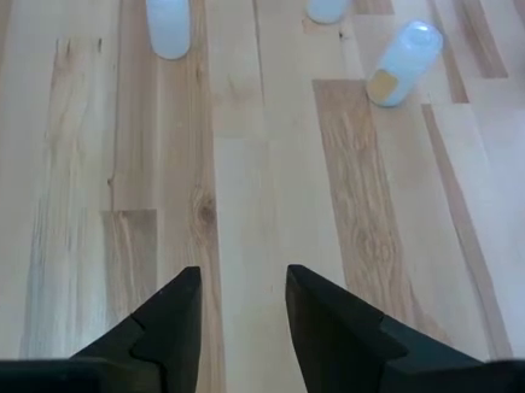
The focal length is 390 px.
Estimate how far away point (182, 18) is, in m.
0.302
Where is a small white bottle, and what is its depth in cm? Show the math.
Pixel: (414, 50)
Edges: (386, 50), (419, 76)
Size in pixels = sqrt((419 - 386)^2 + (76 - 50)^2) = 42 px
Actual size: about 3.1 cm
Depth = focal length * actual size / size in pixels = 390 * 3.1 / 42 = 28.8 cm
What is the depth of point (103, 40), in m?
0.341
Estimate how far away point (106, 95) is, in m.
0.320
